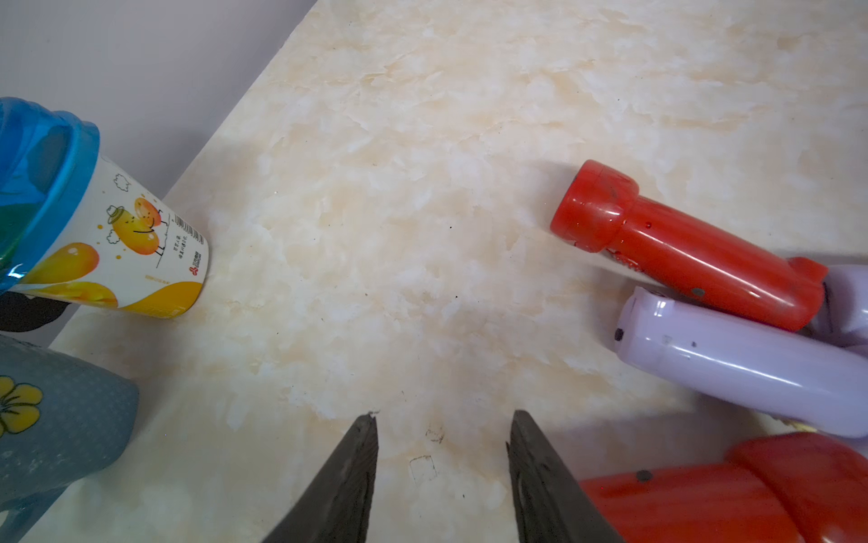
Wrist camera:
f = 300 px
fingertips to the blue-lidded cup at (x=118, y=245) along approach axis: 0.089 metres
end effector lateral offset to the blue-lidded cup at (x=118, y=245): 0.174 metres left
